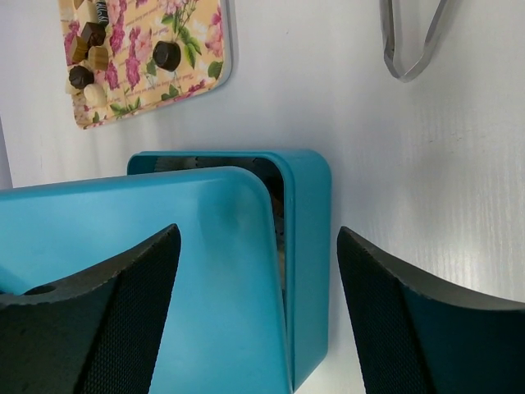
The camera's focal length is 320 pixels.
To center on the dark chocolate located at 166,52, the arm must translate left.
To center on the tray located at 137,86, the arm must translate left.
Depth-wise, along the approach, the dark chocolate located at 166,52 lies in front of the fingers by 8.7 in.
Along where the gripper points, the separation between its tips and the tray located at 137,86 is 9.8 in.
